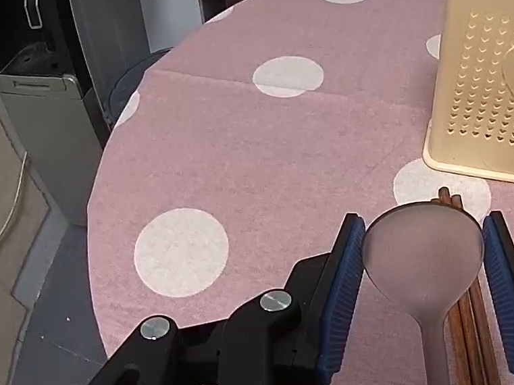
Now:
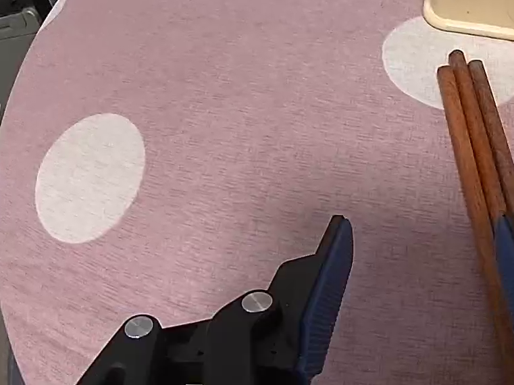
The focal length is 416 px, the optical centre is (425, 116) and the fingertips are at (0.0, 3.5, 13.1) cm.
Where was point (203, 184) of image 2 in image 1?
[272, 265]
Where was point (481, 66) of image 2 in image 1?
[460, 199]
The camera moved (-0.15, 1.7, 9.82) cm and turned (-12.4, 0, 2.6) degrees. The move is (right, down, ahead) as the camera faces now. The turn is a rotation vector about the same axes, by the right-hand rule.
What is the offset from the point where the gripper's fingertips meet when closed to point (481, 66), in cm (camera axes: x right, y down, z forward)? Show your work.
Same point in image 1: (460, 199)
Lens distortion: too large to triangulate
Depth: about 19.3 cm
Right of the camera = (x - centre x) * depth / focal length = (481 - 425) * 19.3 / 416 = 2.6 cm
Down from the camera = (y - centre y) * depth / focal length = (66 - 116) * 19.3 / 416 = -2.3 cm
From the fingertips = (right, down, depth) - fingertips = (2.6, -2.3, 19.3) - (0.0, 3.5, 13.1) = (2.6, -5.8, 6.2) cm
Between the fingers? no
